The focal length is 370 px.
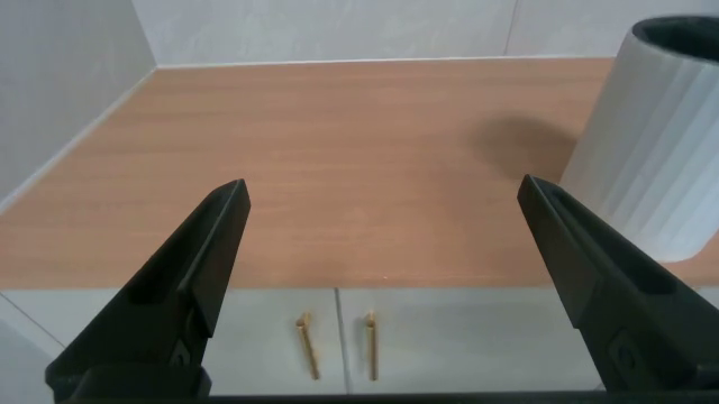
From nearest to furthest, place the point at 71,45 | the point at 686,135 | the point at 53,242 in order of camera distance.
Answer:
the point at 686,135
the point at 53,242
the point at 71,45

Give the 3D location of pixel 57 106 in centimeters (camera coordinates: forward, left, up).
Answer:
(56.8, 46.9, 15.4)

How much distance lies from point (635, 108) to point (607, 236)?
305 millimetres

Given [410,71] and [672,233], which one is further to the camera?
[410,71]

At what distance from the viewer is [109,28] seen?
67.1 centimetres

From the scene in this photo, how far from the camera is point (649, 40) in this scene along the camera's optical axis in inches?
12.96

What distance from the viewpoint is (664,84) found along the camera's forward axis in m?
0.296

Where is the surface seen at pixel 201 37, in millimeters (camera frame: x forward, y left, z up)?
(771, 329, 354)

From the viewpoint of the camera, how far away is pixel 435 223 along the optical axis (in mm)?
429

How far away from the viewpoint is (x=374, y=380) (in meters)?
0.565

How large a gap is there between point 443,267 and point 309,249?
0.145 metres

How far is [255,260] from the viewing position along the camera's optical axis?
1.294 ft

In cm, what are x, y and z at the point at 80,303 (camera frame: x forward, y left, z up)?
(39.6, 30.3, -10.9)

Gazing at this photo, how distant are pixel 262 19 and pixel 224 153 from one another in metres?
0.363

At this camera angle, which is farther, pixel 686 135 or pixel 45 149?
pixel 45 149

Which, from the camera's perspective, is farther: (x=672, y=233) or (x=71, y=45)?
(x=71, y=45)

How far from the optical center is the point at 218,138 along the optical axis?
580 mm

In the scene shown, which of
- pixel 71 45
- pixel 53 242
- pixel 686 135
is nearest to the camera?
pixel 686 135

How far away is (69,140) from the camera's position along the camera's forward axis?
58.8 centimetres

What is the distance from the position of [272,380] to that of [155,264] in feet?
1.841

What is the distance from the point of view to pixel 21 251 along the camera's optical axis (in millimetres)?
414

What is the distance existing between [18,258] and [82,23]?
42.9 centimetres

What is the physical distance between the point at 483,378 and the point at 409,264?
334 mm
